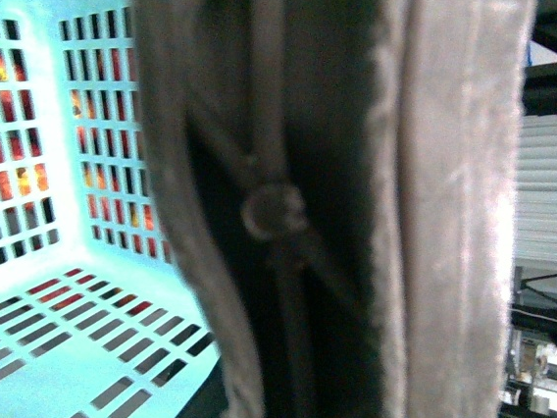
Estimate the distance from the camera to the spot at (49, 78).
From where the picture was taken, the spot at (49, 78) is about 0.291 m away.
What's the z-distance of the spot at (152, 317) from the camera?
The camera's distance to the spot at (152, 317) comes out to 0.278 m.
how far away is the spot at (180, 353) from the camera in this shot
The camera's distance to the spot at (180, 353) comes out to 0.248 m.
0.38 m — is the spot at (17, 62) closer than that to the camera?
yep
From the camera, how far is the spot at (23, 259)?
From the viewpoint of this photo, the spot at (23, 259) is 0.301 m away.
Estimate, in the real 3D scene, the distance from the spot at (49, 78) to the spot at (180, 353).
A string stretched from the spot at (49, 78) to the spot at (180, 353) would measure 0.226 m.
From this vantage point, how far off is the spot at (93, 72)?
The image puts the spot at (93, 72) at a depth of 0.281 m.
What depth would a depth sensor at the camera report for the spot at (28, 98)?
The distance from the camera to the spot at (28, 98) is 0.285 m.
